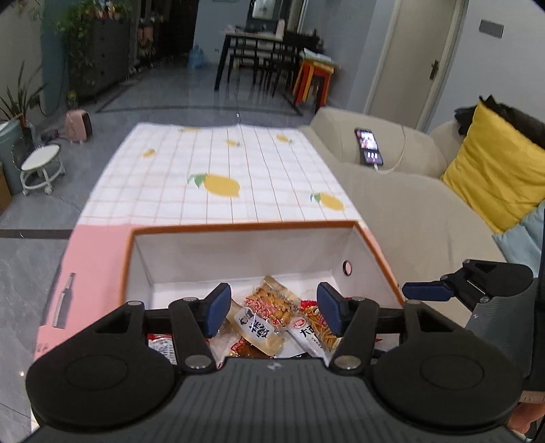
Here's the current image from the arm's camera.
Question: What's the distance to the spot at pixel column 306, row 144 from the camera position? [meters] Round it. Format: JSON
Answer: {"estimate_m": 0.8}

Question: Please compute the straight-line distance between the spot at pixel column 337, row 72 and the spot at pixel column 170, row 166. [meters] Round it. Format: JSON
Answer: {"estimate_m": 2.4}

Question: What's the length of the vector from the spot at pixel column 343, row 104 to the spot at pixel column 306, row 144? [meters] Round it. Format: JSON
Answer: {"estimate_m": 1.8}

